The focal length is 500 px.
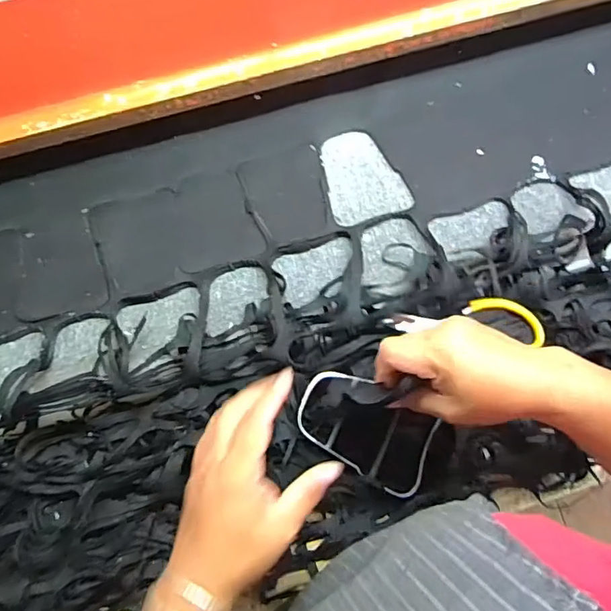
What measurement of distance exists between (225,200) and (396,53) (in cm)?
26.7

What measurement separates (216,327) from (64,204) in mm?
240

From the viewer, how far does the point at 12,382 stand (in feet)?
1.646

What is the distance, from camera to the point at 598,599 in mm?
209

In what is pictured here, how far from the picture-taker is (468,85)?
0.626 metres

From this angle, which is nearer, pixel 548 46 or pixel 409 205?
pixel 409 205

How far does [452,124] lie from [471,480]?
41.1cm

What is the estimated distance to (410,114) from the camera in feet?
2.038

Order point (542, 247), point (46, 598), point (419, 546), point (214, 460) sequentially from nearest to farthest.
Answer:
point (419, 546) → point (214, 460) → point (46, 598) → point (542, 247)

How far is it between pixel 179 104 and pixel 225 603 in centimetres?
50.3

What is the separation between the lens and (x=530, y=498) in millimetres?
443

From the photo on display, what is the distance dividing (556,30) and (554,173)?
0.213m

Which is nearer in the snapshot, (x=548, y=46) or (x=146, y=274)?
(x=146, y=274)

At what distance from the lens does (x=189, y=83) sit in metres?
0.574

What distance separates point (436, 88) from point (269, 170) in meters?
0.239

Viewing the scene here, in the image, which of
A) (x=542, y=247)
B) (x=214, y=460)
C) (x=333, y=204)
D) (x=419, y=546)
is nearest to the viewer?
(x=419, y=546)

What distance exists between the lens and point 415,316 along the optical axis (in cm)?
53.8

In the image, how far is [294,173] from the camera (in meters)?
0.597

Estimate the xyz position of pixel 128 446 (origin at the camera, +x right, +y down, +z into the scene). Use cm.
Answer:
(-16.6, 13.3, 47.8)

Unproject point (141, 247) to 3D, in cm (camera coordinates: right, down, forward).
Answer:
(-18.4, -6.5, 57.8)

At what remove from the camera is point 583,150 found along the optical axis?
58.3 centimetres

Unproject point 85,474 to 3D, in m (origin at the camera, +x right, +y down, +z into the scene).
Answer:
(-0.204, 0.158, 0.474)

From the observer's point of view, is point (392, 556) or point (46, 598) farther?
point (46, 598)
